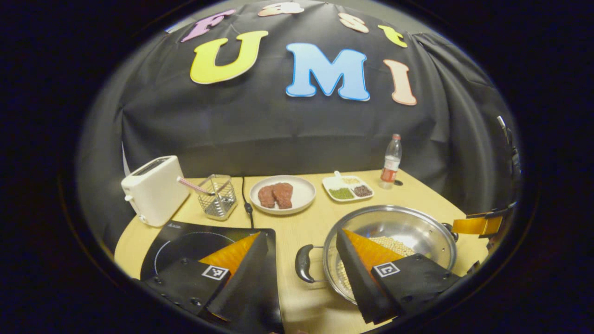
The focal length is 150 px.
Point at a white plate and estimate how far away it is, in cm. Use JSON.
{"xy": [304, 189], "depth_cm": 51.8}
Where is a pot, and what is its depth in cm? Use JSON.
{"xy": [399, 223], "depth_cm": 26.5}
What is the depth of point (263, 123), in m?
0.53
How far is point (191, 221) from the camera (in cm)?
34.8
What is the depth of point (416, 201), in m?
0.39
